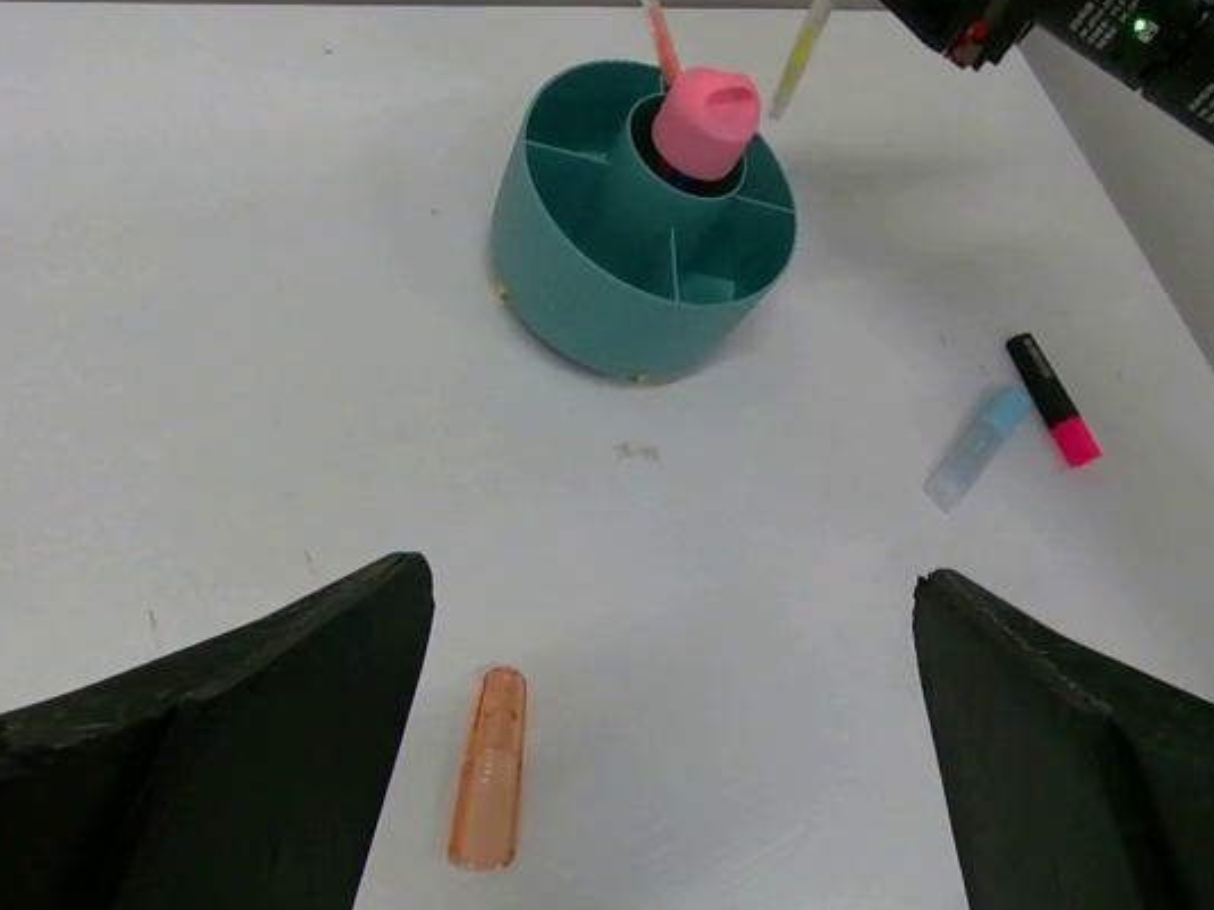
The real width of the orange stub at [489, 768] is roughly 27 millimeters.
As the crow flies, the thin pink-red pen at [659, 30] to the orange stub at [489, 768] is 370 millimeters.
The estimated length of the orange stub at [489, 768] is 85 millimeters.
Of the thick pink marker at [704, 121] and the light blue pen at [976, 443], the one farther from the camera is the light blue pen.
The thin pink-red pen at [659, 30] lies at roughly 456 millimeters from the camera.
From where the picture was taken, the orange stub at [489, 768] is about 384 millimeters away.
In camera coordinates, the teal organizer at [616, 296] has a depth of 413 millimeters.
